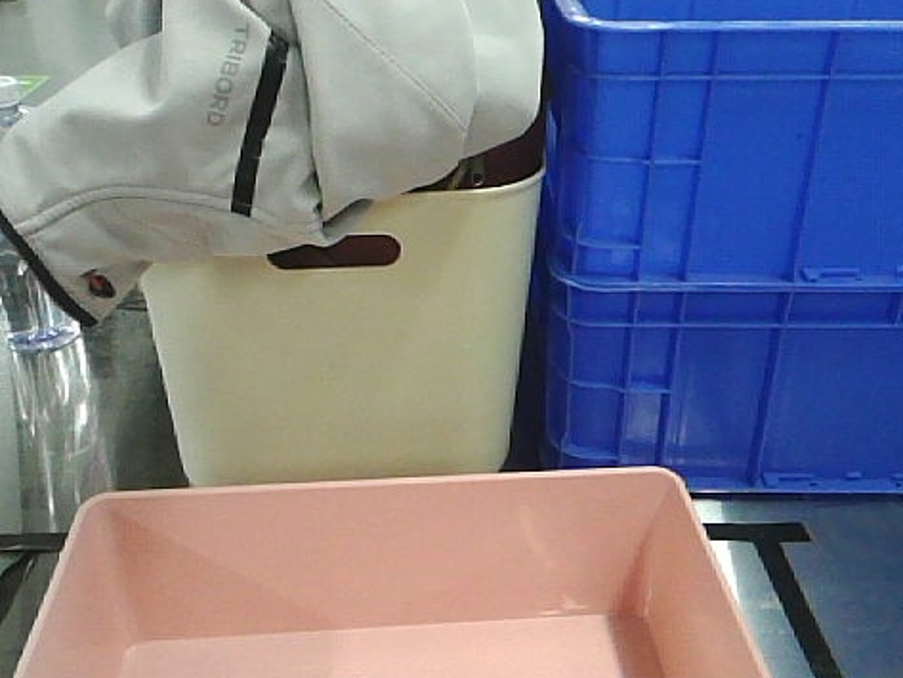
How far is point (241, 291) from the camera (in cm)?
55.1
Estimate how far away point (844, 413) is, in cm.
63.0
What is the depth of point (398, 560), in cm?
52.7
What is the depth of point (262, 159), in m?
0.43
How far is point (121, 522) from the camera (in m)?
0.51
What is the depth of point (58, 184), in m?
0.44
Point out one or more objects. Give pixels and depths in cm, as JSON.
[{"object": "pink plastic bin", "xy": [615, 581], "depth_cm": 54.5}, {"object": "cream plastic basket", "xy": [417, 363], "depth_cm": 58.6}, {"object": "grey jacket", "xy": [314, 25], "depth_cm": 41.1}]
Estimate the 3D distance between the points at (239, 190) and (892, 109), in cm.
37.1
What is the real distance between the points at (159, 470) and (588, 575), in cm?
32.3
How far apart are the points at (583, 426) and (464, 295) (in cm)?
13.9
